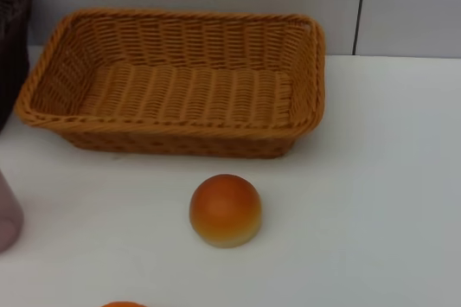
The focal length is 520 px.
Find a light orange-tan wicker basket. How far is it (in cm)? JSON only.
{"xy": [133, 81], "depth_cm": 58.3}
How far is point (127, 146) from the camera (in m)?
0.514
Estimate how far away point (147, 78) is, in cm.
58.8
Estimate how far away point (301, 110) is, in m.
0.523
